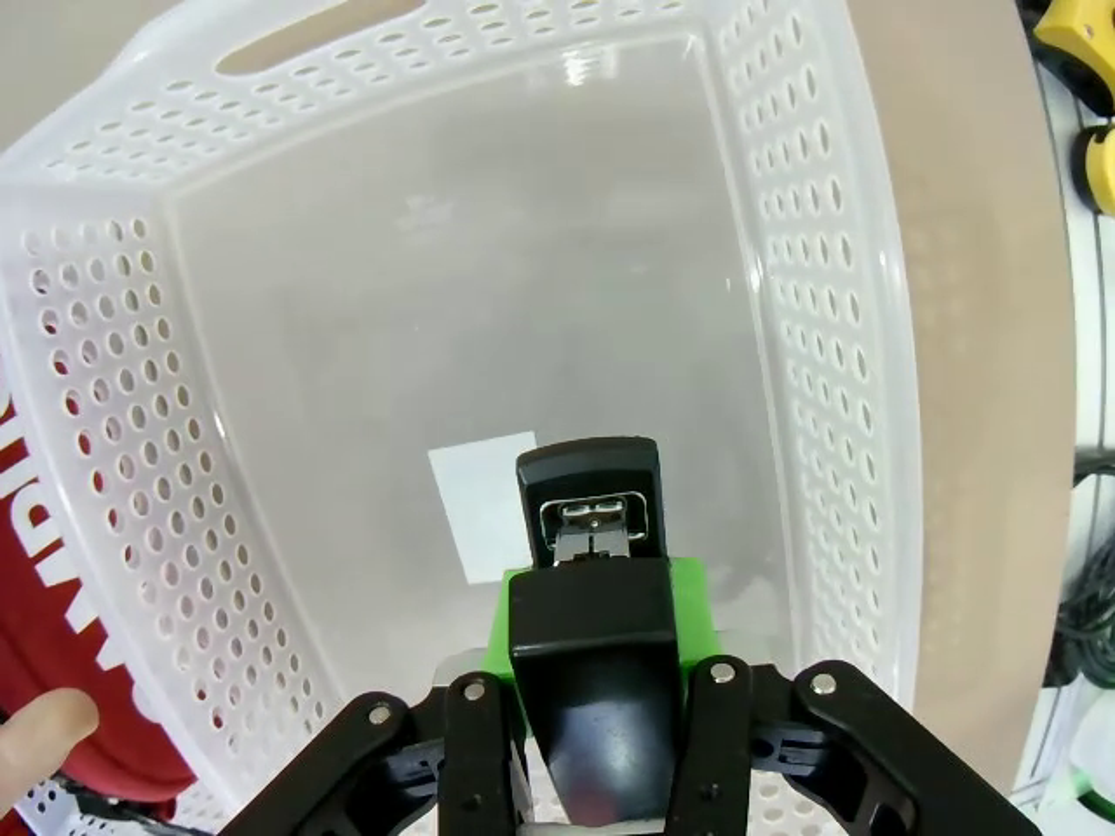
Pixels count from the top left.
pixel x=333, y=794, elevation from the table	12.8 cm
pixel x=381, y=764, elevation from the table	11.9 cm
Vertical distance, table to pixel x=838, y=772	12.0 cm
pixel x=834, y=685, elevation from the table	10.8 cm
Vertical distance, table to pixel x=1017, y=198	0.0 cm
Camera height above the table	18.8 cm
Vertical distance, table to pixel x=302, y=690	1.7 cm
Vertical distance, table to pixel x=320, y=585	0.0 cm
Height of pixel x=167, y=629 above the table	5.9 cm
